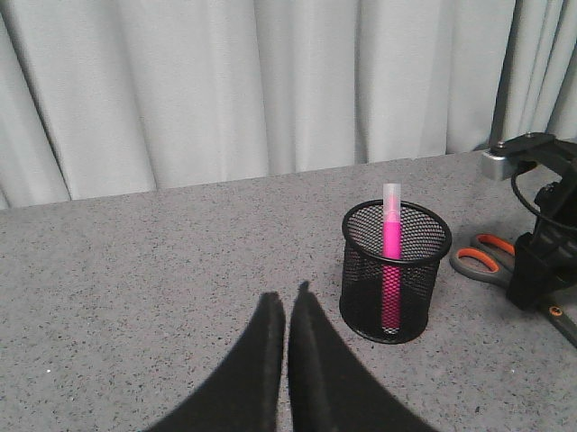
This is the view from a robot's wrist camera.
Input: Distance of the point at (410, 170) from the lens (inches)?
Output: approx. 26 inches
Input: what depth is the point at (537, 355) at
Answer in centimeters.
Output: approx. 38 centimeters
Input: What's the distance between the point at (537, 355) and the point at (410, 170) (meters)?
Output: approx. 0.33 meters
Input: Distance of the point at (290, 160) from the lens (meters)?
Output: approx. 0.66 meters
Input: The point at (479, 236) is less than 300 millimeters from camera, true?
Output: no
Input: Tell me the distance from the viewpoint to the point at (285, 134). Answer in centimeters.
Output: approx. 63 centimeters
